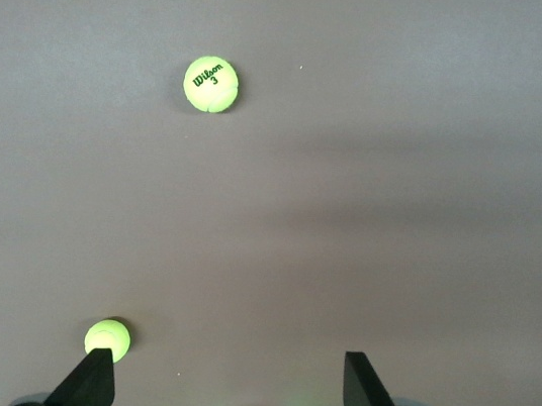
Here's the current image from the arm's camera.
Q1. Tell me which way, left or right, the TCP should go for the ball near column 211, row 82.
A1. left

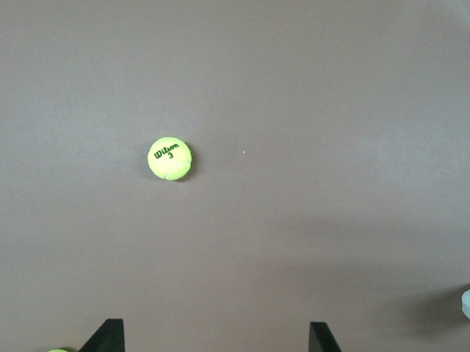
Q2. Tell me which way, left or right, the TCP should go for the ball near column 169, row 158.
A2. left

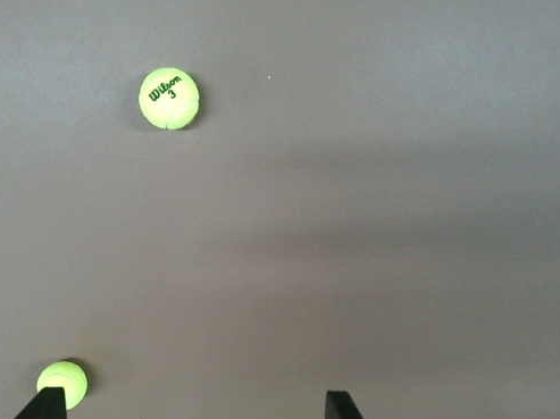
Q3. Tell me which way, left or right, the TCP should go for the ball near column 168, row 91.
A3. left

